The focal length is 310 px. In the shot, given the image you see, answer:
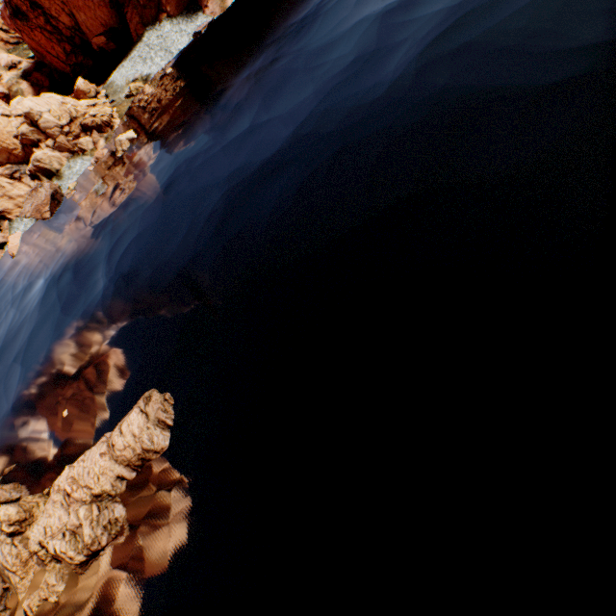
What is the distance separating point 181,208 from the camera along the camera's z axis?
16.8 metres

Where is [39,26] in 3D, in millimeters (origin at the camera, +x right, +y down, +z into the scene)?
(-40225, -42247, 46219)

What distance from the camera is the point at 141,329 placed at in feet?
43.9

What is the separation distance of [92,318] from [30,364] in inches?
209

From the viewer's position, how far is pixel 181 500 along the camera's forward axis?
861 cm

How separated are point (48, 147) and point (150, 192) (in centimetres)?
2326

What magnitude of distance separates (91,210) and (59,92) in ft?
155

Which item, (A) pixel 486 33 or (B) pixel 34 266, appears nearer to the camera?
(A) pixel 486 33

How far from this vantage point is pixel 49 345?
17297 millimetres

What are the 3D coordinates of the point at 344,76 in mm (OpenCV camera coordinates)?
(1703, -10921, 14531)

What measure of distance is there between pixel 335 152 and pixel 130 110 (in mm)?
33177

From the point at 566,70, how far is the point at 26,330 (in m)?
29.0

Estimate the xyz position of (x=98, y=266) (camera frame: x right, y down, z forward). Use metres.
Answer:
(-12.82, -2.56, 18.86)

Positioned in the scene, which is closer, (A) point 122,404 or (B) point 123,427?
(B) point 123,427

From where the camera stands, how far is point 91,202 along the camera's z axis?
83.1ft

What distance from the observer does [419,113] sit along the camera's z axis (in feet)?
35.6

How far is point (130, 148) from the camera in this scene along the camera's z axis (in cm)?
2683

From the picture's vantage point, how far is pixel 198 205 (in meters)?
16.0

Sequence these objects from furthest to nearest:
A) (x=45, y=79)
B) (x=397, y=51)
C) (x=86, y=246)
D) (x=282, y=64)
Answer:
(x=45, y=79) > (x=86, y=246) > (x=282, y=64) > (x=397, y=51)

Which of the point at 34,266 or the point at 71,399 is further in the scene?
the point at 34,266

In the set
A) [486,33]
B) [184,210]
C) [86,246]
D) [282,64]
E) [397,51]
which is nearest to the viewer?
[486,33]

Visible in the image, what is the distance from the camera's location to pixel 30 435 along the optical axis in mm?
14000

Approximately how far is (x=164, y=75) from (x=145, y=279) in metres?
30.4
